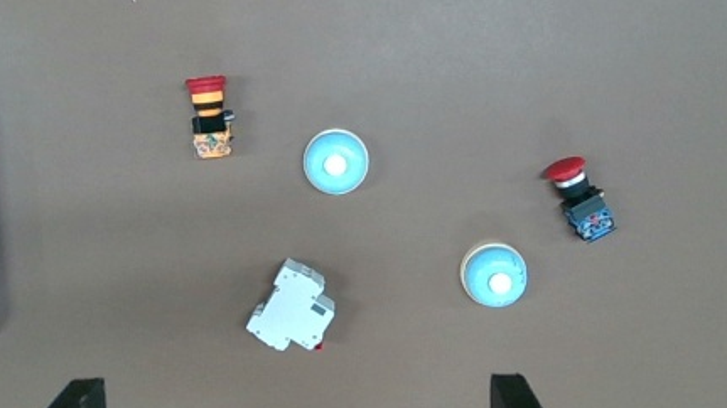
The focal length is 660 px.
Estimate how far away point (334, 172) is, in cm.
61.9
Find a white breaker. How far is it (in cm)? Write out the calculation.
Position in the image: (289, 306)
Endpoints: (274, 348), (319, 275)
Span in the image = sqrt((319 - 274)^2 + (348 - 275)^2) = 86 px
Actual span ≈ 8.3 cm
Depth = focal length * actual span / span in the image = 660 * 8.3 / 86 = 63.7 cm
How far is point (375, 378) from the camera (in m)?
0.672
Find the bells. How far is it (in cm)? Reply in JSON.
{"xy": [334, 162], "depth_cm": 61.7}
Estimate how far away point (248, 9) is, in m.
0.638
